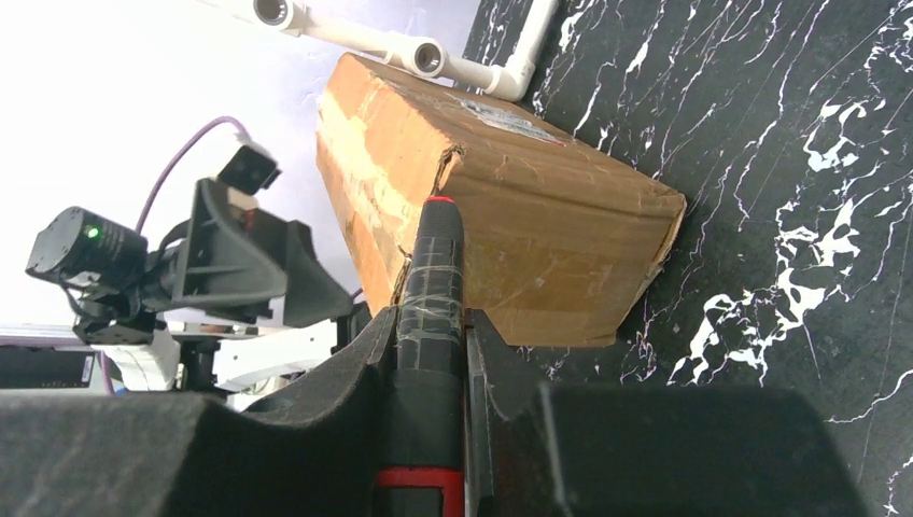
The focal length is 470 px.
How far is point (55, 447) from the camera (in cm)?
3.1
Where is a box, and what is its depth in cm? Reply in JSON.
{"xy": [572, 221], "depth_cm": 28.6}
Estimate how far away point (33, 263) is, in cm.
34.4
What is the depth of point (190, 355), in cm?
61.6
